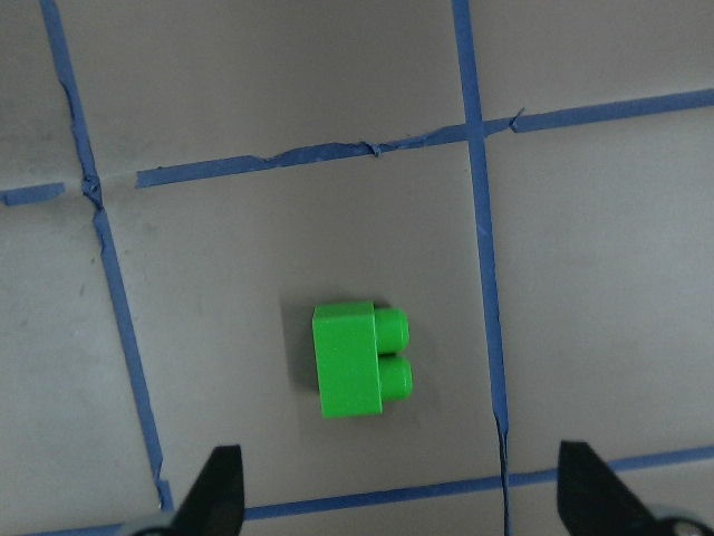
(1) Find the left/right offset of the green block relative to the tips of the gripper. (Unit: mm) No need to be exact.
Solution: left: 13
(2) How far should I advance the hand so its fingertips are level with the green block? (Unit: mm) No need to be exact. Digits only.
Solution: 150
